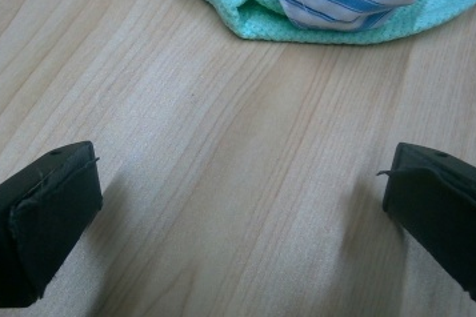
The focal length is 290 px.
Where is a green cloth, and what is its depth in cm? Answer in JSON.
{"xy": [252, 15], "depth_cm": 12.2}
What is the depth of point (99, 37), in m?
0.12
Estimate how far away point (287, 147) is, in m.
0.10
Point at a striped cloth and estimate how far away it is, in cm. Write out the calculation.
Pixel: (352, 13)
Opposite edges: (286, 13), (392, 13)
Span in the image = 392 - 286 = 106 px
True span ≈ 4.1 cm
Distance from the camera = focal length * true span / span in the image = 290 * 4.1 / 106 = 11.2 cm
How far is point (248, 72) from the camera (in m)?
0.12
